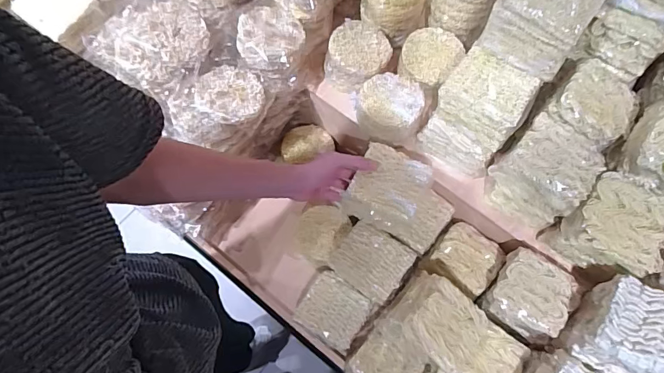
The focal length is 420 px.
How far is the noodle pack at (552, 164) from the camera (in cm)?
67.1
